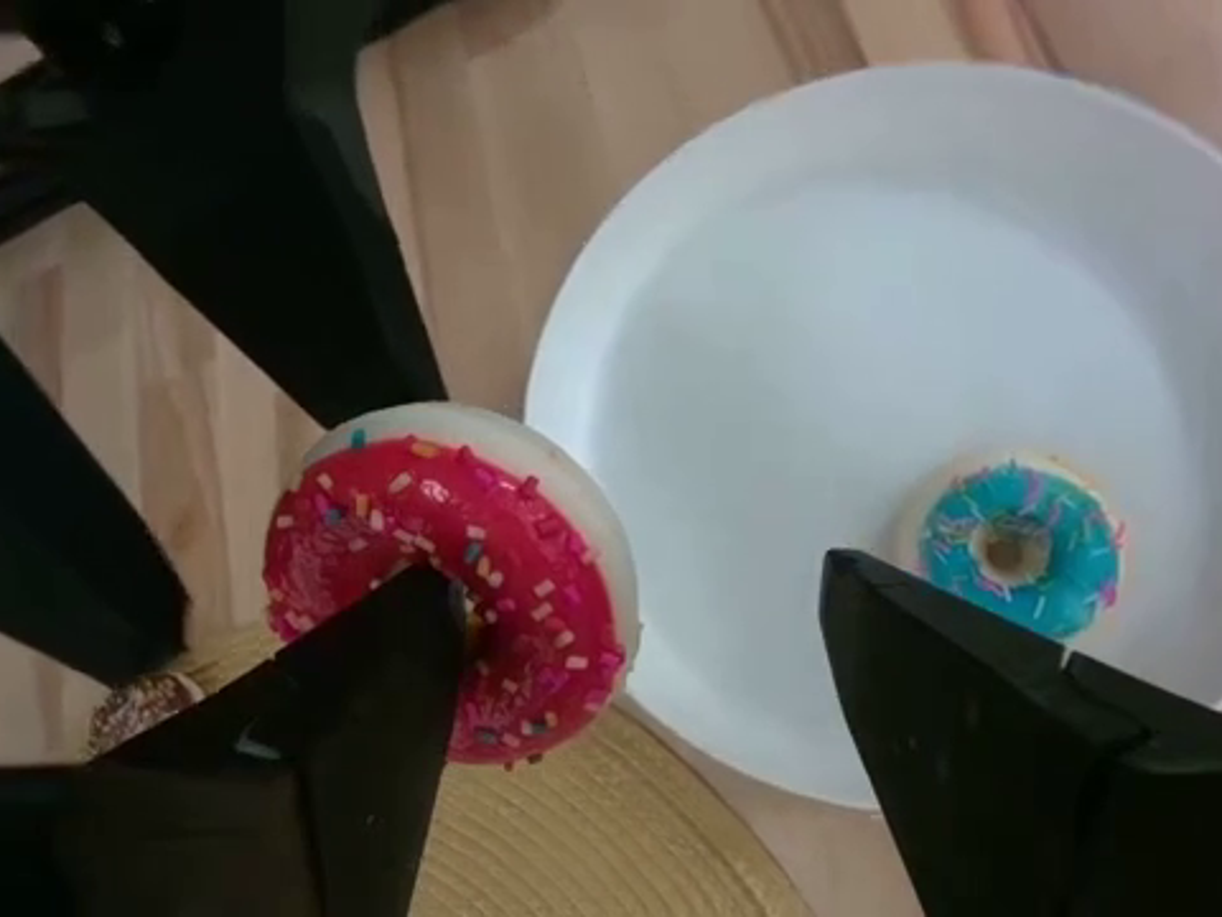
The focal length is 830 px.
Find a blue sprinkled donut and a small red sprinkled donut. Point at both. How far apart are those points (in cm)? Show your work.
Blue sprinkled donut: at (1011, 533), depth ≈ 19.7 cm
Small red sprinkled donut: at (436, 485), depth ≈ 9.2 cm
Gap across the image ≈ 12.0 cm
Depth gap = 19.7 - 9.2 = 10.5 cm
Distance = √(gap across the image² + depth gap²) = √(12.0² + 10.5²) = 15.9 cm
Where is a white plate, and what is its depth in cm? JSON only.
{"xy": [945, 266], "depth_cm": 23.2}
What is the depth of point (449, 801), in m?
0.250
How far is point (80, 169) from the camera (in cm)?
12.8
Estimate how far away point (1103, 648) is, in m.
0.193
